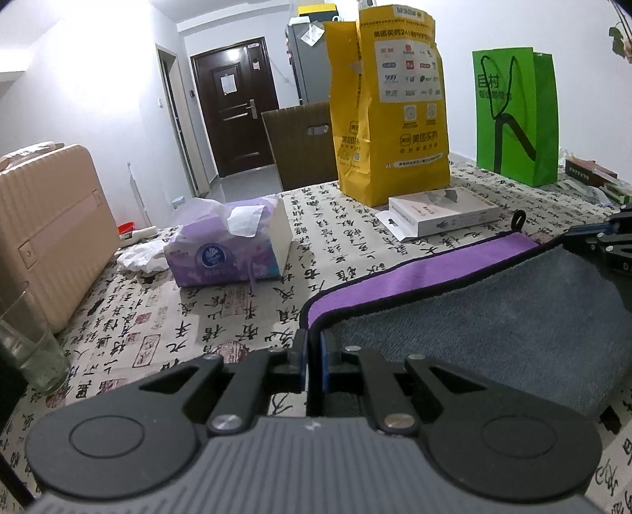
Question: What's the z-distance of the green bag seen at (518, 115) from the camera? Use centimeters. No need to be exact. Just the number.
Answer: 40

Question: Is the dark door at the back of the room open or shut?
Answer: The dark door is shut.

Question: With the tissue box seen at (233, 248) as zero, what's the depth of the yellow paper bag seen at (390, 110)? Use centimeters. No need to be exact. Just the number.
Answer: 6

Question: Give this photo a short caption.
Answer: Gripper at a cluttered table with bags

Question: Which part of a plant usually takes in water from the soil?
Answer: The roots

Question: Length of the straight line joining the tissue box seen at (233, 248) and the white flat box seen at (442, 211)? Use centimeters. No need to be exact. Just the number.
Answer: 25

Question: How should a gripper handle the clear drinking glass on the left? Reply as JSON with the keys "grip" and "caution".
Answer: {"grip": "hold the sides gently and keep it upright", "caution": "it may break if squeezed hard or knocked over"}

Question: Give me the range from the camera to the towel seen at (493, 316). Use centimeters. No need to be exact. Just the number.
Answer: 18

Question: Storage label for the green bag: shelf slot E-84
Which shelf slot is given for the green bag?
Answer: Slot E-84

